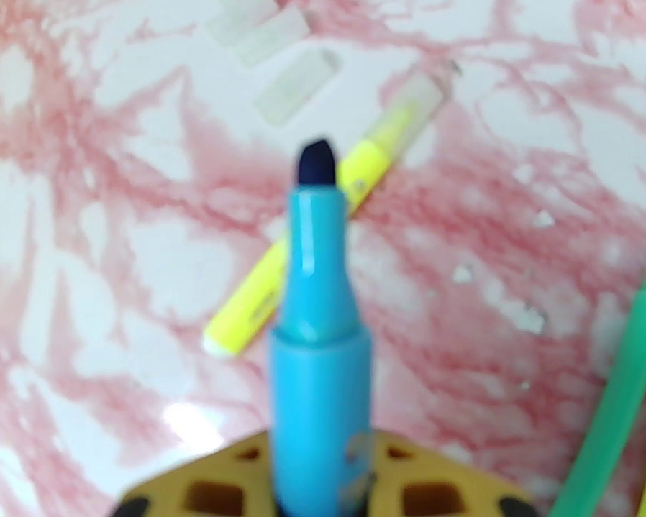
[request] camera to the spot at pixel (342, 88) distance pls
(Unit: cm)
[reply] 19.7
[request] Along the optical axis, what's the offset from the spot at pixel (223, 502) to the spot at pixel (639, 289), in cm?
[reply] 7.1
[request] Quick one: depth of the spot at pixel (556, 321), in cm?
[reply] 15.3
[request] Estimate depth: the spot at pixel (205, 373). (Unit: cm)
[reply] 18.4
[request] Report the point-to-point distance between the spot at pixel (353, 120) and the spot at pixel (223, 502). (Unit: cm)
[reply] 15.6
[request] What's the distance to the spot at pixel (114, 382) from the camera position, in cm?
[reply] 19.5
